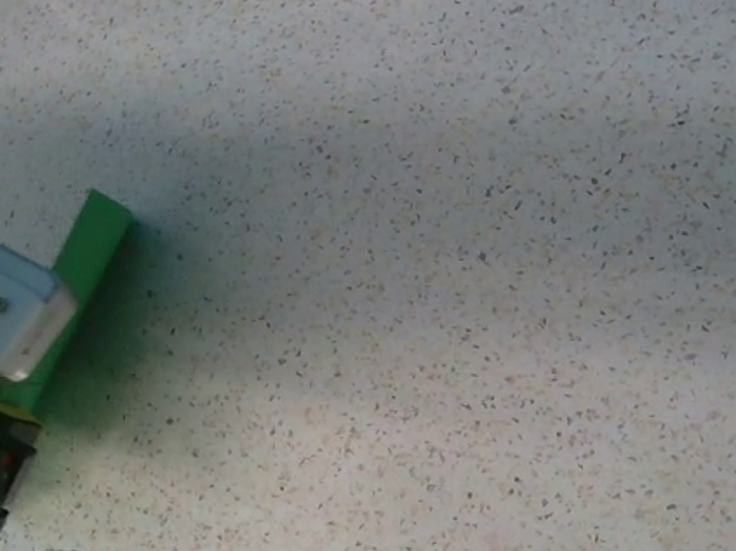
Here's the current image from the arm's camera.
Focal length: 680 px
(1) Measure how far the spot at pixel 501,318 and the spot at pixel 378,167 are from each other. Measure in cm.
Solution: 10.4cm
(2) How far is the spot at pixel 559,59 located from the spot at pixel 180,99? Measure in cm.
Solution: 22.4cm
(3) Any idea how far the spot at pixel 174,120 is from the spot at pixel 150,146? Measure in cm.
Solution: 2.1cm
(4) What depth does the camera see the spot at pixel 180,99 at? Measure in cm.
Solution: 42.2cm
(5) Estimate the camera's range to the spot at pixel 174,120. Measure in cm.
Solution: 41.8cm
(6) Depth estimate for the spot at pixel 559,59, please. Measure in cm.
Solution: 32.4cm
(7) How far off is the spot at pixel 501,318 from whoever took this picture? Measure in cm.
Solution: 29.7cm
